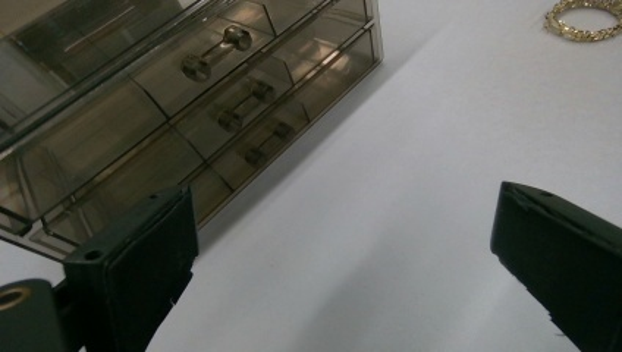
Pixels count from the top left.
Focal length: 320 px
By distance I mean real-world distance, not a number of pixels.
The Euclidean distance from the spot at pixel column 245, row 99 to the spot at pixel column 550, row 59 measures 20.2cm.
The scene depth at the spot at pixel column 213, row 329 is 16.7cm.
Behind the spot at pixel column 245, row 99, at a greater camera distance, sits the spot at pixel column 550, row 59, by 3.1cm.
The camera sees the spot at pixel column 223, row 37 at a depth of 15.5cm.
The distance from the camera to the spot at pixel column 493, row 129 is 19.1cm.
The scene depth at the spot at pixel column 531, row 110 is 19.2cm.
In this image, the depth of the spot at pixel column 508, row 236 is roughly 8.1cm.
